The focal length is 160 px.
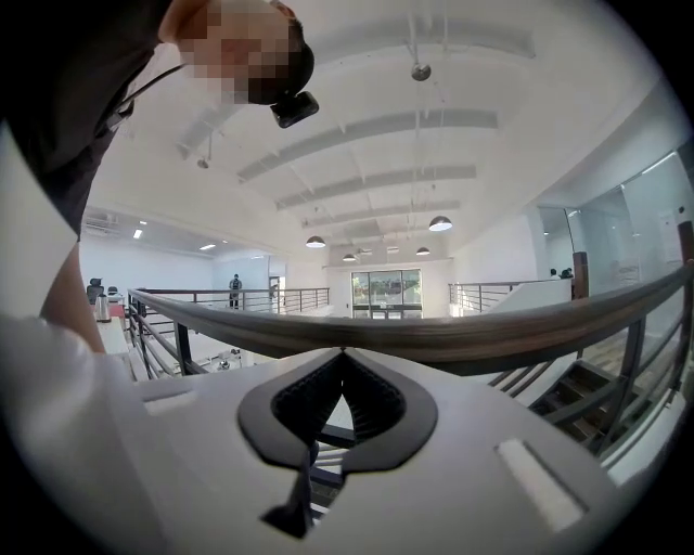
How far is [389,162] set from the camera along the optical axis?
2.370 m

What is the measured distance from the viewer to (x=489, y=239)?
2.430 m

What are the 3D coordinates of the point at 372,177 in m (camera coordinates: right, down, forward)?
(0.511, -1.834, 2.804)

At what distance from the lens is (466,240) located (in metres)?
3.442

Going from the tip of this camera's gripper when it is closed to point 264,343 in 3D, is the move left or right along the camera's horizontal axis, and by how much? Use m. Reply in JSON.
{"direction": "left", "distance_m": 0.094}

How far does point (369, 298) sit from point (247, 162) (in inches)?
211.34

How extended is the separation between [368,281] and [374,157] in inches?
169.99

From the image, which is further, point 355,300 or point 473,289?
point 355,300

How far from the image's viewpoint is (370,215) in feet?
12.856

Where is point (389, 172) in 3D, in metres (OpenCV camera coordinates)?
(0.807, -1.850, 2.653)

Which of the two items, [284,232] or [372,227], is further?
[372,227]

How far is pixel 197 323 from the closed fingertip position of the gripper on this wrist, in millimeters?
308

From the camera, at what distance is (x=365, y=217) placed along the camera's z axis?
3.950 m

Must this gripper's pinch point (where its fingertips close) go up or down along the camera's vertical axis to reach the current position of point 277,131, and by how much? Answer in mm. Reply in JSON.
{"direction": "up", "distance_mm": 1970}

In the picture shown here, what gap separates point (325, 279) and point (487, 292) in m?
5.154

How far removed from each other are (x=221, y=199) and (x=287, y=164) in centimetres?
133.6

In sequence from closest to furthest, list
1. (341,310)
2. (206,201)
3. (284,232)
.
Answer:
(206,201)
(284,232)
(341,310)

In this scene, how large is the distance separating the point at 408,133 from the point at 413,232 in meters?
3.394

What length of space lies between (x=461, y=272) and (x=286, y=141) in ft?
16.514

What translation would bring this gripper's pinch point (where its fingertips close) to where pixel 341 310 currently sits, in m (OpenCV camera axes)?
(-0.154, 1.310, 6.081)

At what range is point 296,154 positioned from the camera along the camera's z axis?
82.16 inches

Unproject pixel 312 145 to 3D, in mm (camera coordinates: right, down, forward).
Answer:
(-465, -1860, 1993)

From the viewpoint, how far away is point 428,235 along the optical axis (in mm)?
5099

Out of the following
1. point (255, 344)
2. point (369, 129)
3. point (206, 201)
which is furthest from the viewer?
point (206, 201)

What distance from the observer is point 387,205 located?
3674mm

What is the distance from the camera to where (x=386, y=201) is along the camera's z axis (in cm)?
349.7

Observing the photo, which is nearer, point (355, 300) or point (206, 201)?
point (206, 201)
